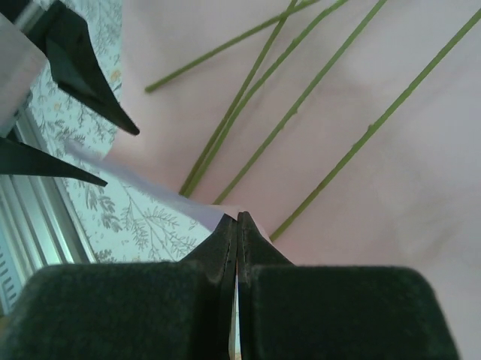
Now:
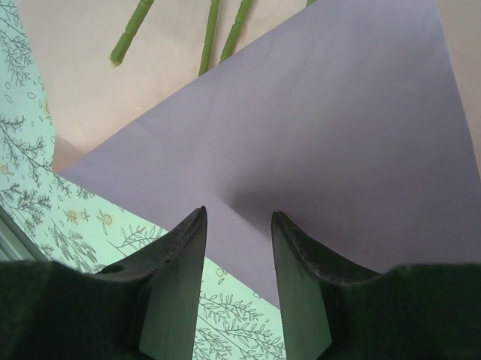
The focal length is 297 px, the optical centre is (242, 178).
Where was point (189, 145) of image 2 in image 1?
[204, 132]
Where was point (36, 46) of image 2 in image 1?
[123, 36]
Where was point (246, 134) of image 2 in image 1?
[242, 137]
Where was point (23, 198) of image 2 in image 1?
[63, 132]
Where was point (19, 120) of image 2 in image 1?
hidden
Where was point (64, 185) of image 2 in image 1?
[101, 132]
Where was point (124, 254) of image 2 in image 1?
[127, 193]
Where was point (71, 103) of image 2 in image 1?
[132, 80]
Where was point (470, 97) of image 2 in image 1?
[365, 155]
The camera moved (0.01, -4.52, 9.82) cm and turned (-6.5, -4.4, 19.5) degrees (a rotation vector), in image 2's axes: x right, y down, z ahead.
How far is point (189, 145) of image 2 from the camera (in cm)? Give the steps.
Match in image 1: (204, 132)
Lens distortion: small
Without the rotation = (204, 132) rotated by (6.5, 4.4, -19.5) degrees = (207, 110)
Shift in y = 110 − 145 = -35 px
Pixels from centre = 110 − 178 = -68 px
Depth = (focal length × move down − pixels from centre × move ahead) / shift = (297 × (-4.52) − (-68) × 9.82) / (-35) = (-1342.44 − (-667.76)) / (-35) = -674.68 / (-35) = 19.3 cm
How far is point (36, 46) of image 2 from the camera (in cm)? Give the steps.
Match in image 1: (123, 36)
Lens distortion: small
Without the rotation = (123, 36) rotated by (6.5, 4.4, -19.5) degrees = (96, 45)
Shift in x = 96 − 36 = 60 px
Pixels from centre = 96 − 242 = -146 px
Depth = (focal length × move right − pixels from centre × move ahead) / shift = (297 × 0.01 − (-146) × 9.82) / 60 = (2.97 − (-1433.72)) / 60 = 1436.69 / 60 = 23.9 cm
